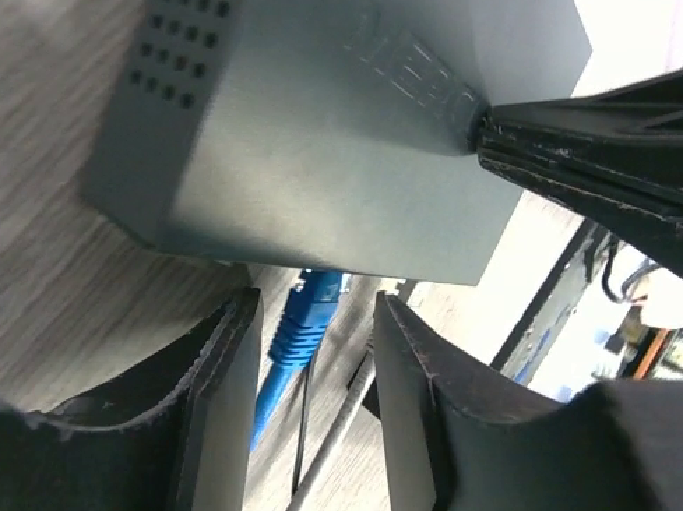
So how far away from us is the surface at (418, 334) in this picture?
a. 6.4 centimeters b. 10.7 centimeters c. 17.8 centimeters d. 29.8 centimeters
b. 10.7 centimeters
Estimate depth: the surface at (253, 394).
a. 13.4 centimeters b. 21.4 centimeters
a. 13.4 centimeters
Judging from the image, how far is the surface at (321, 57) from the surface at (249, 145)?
2.1 centimeters
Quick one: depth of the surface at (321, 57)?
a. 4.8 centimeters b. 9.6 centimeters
b. 9.6 centimeters
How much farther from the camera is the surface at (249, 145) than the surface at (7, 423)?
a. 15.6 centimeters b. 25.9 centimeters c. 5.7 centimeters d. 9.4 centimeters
c. 5.7 centimeters
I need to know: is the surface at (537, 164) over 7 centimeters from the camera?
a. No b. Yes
b. Yes
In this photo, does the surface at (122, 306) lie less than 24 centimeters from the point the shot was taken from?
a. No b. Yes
b. Yes
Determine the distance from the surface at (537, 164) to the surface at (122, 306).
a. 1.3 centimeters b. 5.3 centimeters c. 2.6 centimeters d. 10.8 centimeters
d. 10.8 centimeters
